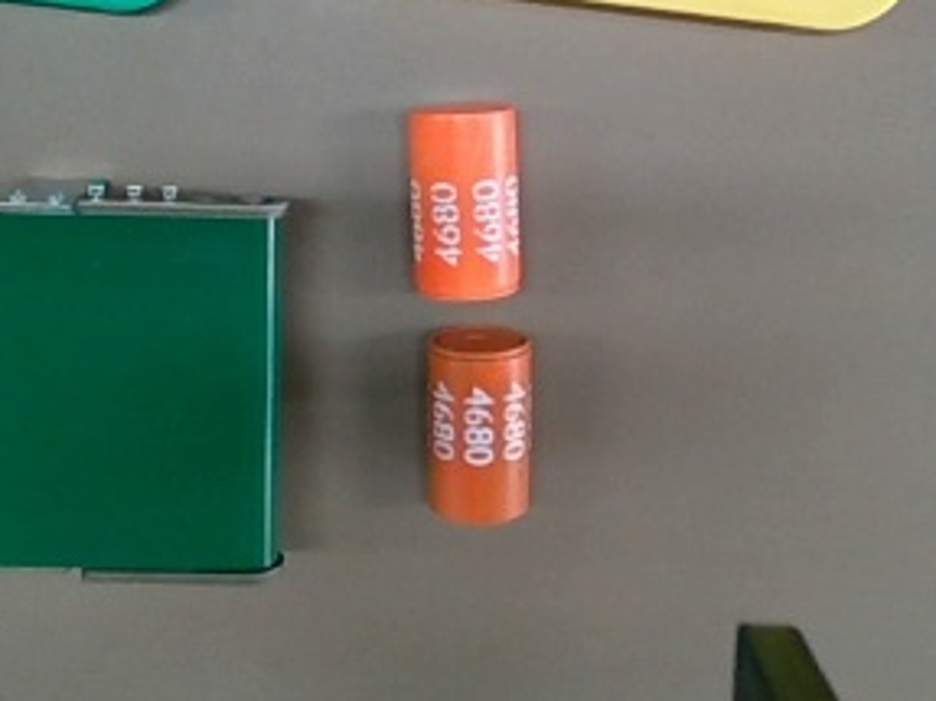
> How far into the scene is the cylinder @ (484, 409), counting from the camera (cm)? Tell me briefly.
It's roughly 54.7 centimeters from the lens.
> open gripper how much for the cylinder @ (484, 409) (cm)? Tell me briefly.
I'd estimate 4.6 centimeters.
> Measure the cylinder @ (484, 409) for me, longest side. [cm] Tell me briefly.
About 8.6 centimeters, I think.
